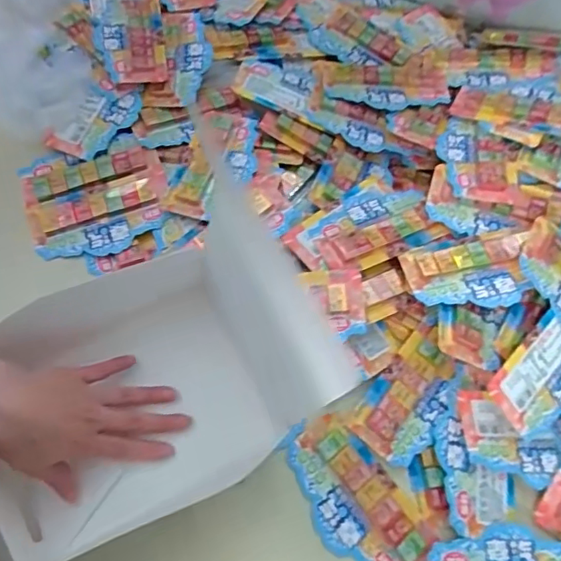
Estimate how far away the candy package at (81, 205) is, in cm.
54.6
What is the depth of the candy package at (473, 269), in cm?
50.9
